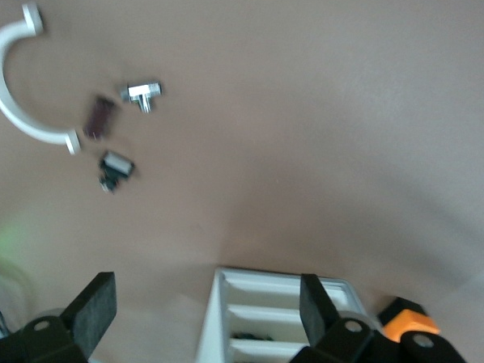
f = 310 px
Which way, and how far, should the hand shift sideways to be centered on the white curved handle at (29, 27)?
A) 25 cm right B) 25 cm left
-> B
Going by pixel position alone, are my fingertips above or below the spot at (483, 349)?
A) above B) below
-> A
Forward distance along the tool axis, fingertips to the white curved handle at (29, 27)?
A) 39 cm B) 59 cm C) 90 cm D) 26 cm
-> D
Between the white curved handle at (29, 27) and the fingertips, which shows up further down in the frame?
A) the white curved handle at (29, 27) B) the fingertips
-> B
